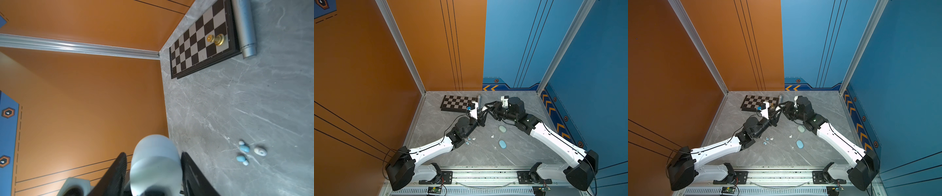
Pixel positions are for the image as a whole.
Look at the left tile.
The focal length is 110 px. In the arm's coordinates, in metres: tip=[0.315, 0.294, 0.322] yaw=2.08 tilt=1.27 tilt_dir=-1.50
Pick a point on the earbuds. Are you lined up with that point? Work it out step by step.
Earbuds: at (244, 149)
Where the gripper would land if lowered straight down: (313, 121)
Error right in the image ≈ -0.097 m
Error up in the image ≈ -0.094 m
Image right, in the arm's axes = (cos(yaw), sin(yaw)) = (cos(2.08), sin(2.08)) = (-0.487, 0.873)
Image up, in the arm's axes = (-sin(yaw), cos(yaw)) = (-0.873, -0.487)
Move = error right · image right + error up · image up = -0.097 · (-0.487, 0.873) + (-0.094) · (-0.873, -0.487) = (0.129, -0.039) m
New position = tip + move = (0.315, 0.294) + (0.129, -0.039) = (0.444, 0.255) m
Length of the move = √(0.129² + (-0.039)²) = 0.135 m
Lined up (within 0.02 m)? 0.135 ≥ 0.02, so no
